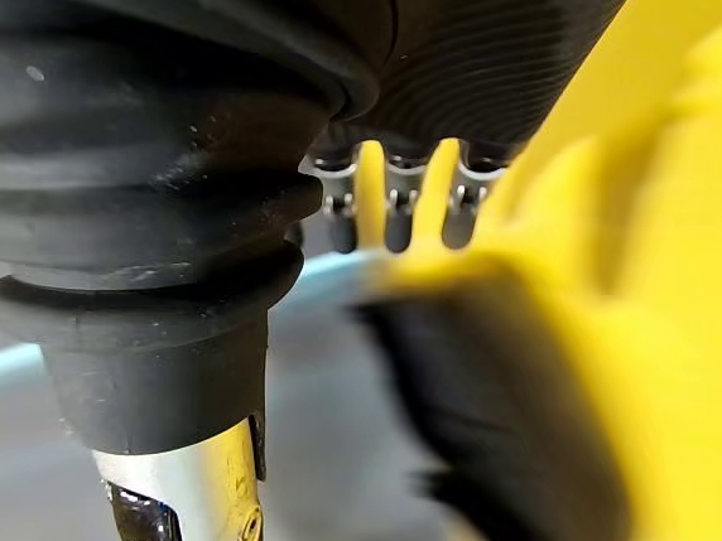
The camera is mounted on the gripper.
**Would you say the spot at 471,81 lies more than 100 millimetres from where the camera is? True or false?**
False.

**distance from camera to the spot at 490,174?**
113 millimetres.

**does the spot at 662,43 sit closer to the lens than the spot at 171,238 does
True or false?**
False.

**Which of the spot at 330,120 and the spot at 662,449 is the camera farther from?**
The spot at 662,449.

